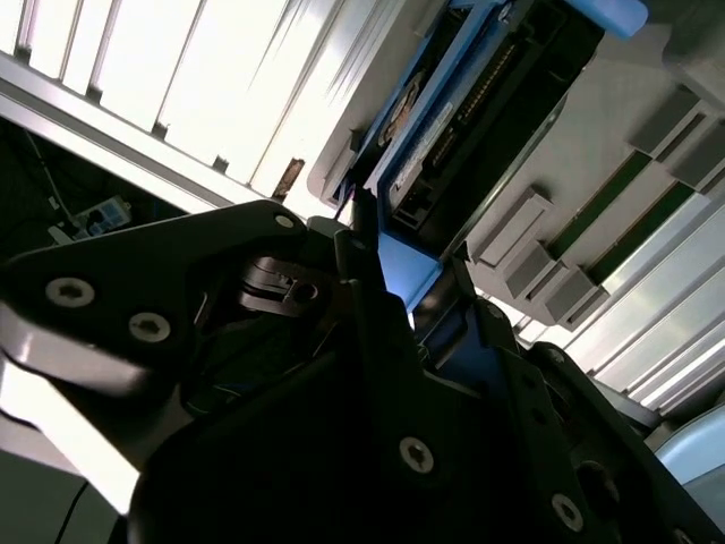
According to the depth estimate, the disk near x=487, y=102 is 109 mm from the camera.
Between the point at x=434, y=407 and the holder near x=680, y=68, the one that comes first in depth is the point at x=434, y=407.
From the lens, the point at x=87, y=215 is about 1168 mm away.
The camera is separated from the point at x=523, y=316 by 330 mm.
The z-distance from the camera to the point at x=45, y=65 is 249 mm.
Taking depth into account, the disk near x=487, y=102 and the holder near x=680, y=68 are 56 mm apart.
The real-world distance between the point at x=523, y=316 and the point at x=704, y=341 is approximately 143 mm.
